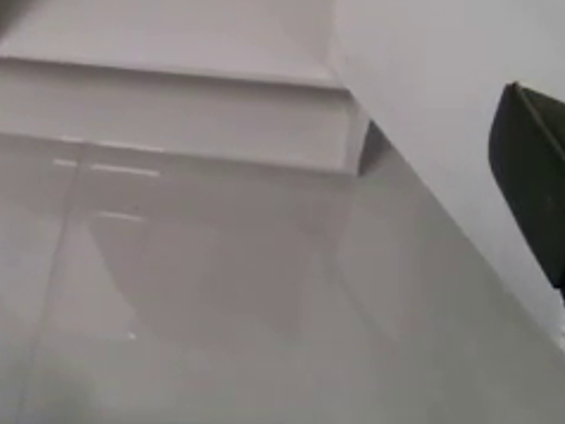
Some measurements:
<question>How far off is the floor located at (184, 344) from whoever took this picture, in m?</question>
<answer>0.613 m from the camera.</answer>
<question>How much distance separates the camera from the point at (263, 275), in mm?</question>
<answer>632 mm from the camera.</answer>
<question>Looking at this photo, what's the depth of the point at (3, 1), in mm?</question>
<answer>Looks like 536 mm.</answer>
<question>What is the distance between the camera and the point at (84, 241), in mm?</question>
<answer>Around 639 mm.</answer>
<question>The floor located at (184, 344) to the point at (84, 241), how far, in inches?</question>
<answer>About 4.7 in, straight-line.</answer>
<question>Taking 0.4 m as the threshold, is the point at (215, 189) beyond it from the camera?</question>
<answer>yes</answer>
